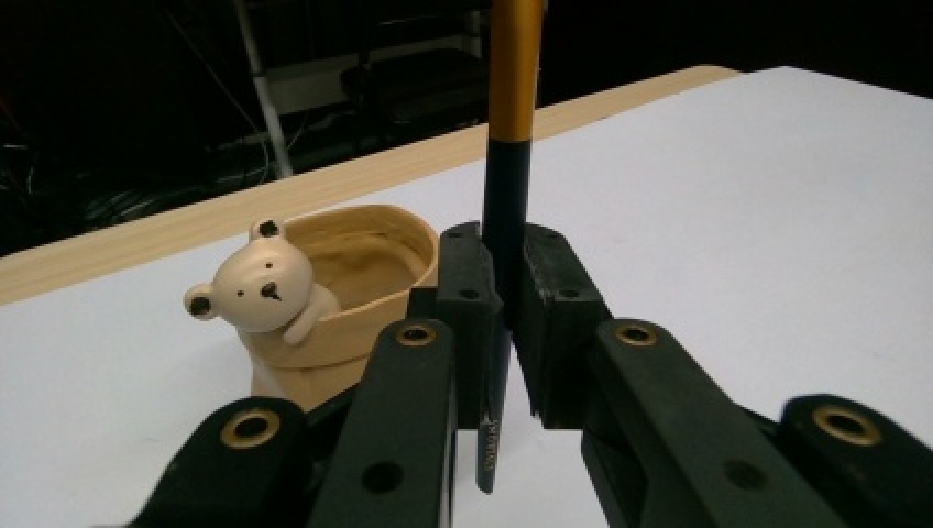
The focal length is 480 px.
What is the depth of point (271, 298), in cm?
13.1
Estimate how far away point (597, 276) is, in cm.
27.8
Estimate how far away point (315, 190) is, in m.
0.40
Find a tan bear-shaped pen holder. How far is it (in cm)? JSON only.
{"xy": [313, 284], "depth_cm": 15.1}
